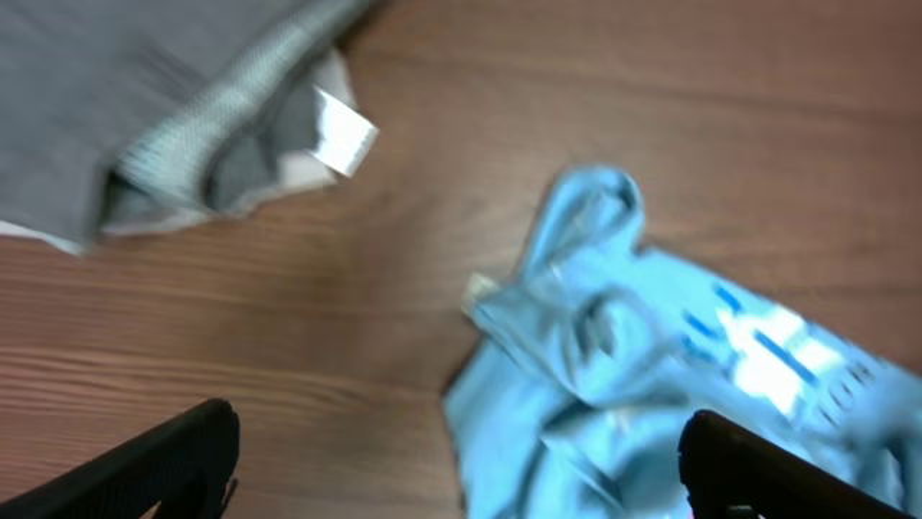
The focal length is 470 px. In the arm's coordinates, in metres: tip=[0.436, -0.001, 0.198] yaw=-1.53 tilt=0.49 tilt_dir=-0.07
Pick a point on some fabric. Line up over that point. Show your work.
Fabric: at (631, 340)
Where the gripper would land: (442, 323)
Error right in the image ≈ 0.112 m
Error up in the image ≈ -0.008 m
Image right, in the arm's axes = (cos(yaw), sin(yaw)) = (cos(-1.53), sin(-1.53)) = (0.041, -0.999)
Image up, in the arm's axes = (-sin(yaw), cos(yaw)) = (0.999, 0.041)
Move = error right × image right + error up × image up = 0.112 × (0.041, -0.999) + (-0.008) × (0.999, 0.041) = (-0.003, -0.112) m
Goal = tip + move = (0.436, -0.001) + (-0.003, -0.112) = (0.433, -0.113) m
Distance to move = √((-0.003)² + (-0.112)²) = 0.112 m
Lined up to begin with (within 0.02 m)? 0.112 ≥ 0.02, so no
